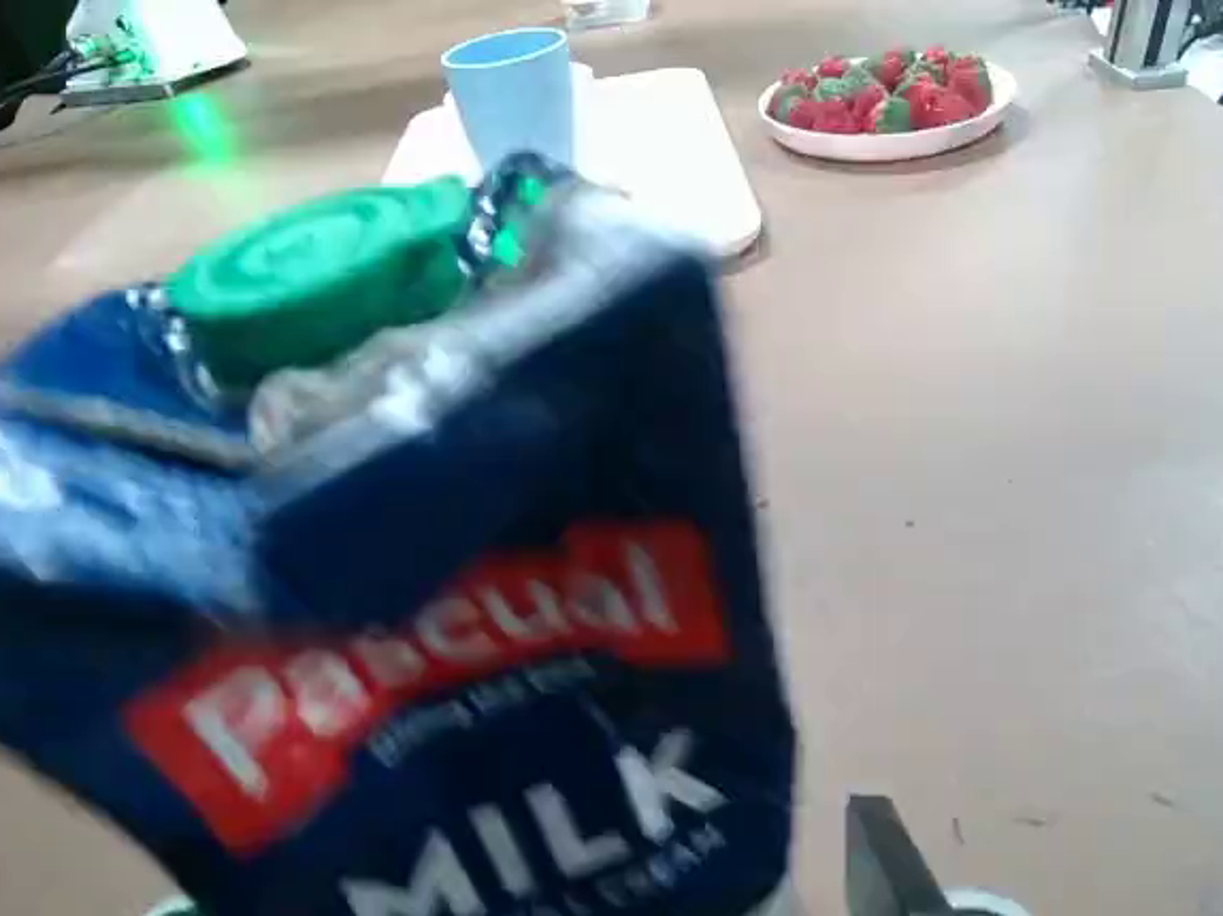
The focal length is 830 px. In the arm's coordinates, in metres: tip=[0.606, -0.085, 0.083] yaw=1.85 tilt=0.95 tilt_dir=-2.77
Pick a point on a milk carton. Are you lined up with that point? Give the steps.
Milk carton: at (463, 638)
Spot straight below the gripper: (611, 803)
Gap right in the picture ≈ 0.002 m
Gap up in the picture ≈ -0.030 m (measured in the arm's xy plane; from this camera angle, the point appears above the landing spot)
Picture right, in the arm's axes = (cos(yaw), sin(yaw)) = (cos(1.85), sin(1.85)) = (-0.276, 0.961)
Picture up, in the arm's axes = (-sin(yaw), cos(yaw)) = (-0.961, -0.276)
Move = gap right × picture right + gap up × picture up = 0.002 × (-0.276, 0.961) + (-0.030) × (-0.961, -0.276) = (0.028, 0.010) m
Target = tip + move = (0.606, -0.085) + (0.028, 0.010) = (0.634, -0.075) m
Length of the move = √(0.028² + 0.010²) = 0.030 m
Lined up (within 0.02 m)? 0.030 ≥ 0.02, so no
